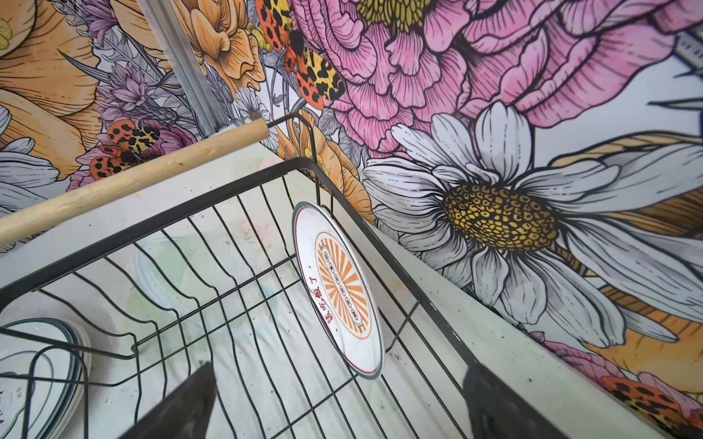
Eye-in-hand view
[INFO] depth at point (543, 131) (centimetres): 19.6
[INFO] straight-line distance point (337, 51) to point (267, 56) (centimetres): 14.4
[INFO] point (44, 56) depth (centimetres): 39.7
